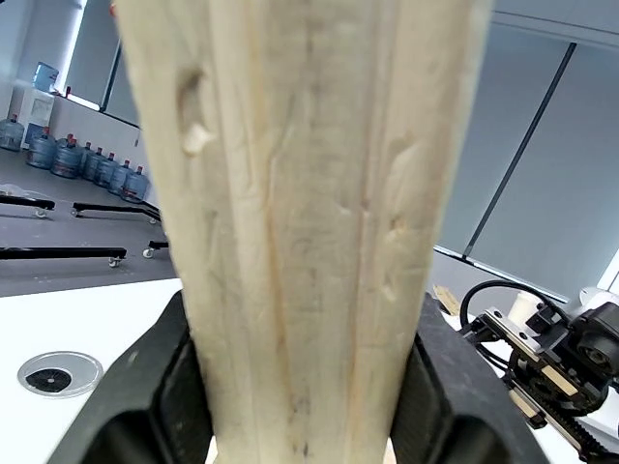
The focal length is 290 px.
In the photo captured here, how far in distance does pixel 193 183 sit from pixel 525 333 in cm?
25.6

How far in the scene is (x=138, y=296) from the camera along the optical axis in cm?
40.7

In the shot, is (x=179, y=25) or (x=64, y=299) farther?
(x=64, y=299)

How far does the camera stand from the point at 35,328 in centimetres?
28.3

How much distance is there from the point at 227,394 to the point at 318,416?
0.067 feet

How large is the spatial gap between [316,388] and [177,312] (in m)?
0.04

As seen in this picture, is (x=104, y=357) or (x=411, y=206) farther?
(x=104, y=357)

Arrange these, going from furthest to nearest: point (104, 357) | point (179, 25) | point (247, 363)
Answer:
point (104, 357) → point (247, 363) → point (179, 25)

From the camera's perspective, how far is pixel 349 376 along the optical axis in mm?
61

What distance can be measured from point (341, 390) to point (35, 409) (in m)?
0.27

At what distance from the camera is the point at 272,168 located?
0.05 meters

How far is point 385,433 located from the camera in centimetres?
6.7

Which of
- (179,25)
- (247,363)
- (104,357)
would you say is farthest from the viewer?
(104,357)

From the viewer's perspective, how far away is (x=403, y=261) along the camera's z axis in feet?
0.18

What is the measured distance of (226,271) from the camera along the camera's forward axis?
0.05 meters

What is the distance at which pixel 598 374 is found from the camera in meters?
0.19

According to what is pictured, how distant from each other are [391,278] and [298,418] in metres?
0.04

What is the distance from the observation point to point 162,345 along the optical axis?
5.9cm

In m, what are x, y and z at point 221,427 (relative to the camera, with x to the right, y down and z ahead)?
(-0.020, 0.040, 0.068)

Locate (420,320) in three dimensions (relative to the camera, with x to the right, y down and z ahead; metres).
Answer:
(0.025, 0.015, 0.065)

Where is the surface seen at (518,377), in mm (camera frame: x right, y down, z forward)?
(154, 91, 216)

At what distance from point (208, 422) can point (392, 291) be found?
0.05 meters

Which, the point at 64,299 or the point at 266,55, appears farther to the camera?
the point at 64,299
